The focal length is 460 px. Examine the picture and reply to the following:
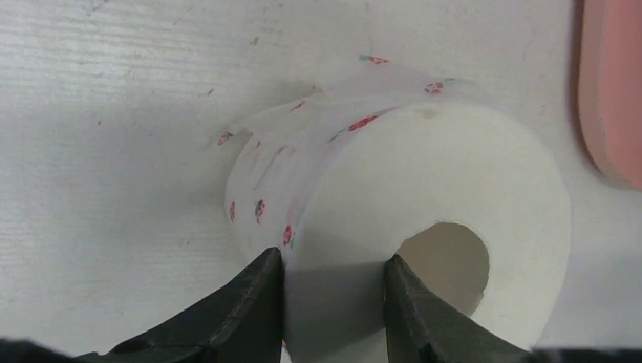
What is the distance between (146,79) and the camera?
0.726 feet

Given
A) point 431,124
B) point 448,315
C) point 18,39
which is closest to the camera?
point 448,315

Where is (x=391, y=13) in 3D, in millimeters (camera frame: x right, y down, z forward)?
(40, -94, 259)

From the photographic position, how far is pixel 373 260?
5.19 inches

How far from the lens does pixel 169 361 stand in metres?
0.06

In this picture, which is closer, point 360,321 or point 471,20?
point 360,321

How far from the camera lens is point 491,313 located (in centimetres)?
15.0

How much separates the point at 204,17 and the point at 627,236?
37.1cm

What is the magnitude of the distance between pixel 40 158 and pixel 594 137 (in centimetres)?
33.0

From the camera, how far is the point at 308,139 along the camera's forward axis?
0.15 m

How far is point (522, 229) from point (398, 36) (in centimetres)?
15.5

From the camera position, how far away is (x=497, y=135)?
0.14 meters

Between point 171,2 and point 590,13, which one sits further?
point 590,13

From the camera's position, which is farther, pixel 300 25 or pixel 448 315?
pixel 300 25

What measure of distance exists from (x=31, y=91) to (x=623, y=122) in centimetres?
34.8

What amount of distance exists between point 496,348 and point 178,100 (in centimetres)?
19.7

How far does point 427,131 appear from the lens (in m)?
0.13

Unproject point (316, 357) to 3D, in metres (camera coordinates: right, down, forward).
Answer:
(-0.001, 0.053, 0.133)

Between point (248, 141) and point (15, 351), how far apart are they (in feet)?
0.67

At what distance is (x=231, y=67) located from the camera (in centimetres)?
23.4

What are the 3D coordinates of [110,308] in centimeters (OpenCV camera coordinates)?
(-10.6, 6.5, 23.2)

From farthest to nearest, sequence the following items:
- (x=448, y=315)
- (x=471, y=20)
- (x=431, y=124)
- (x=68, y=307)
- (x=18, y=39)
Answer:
(x=471, y=20), (x=68, y=307), (x=18, y=39), (x=431, y=124), (x=448, y=315)

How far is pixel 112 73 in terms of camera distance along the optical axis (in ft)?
0.71
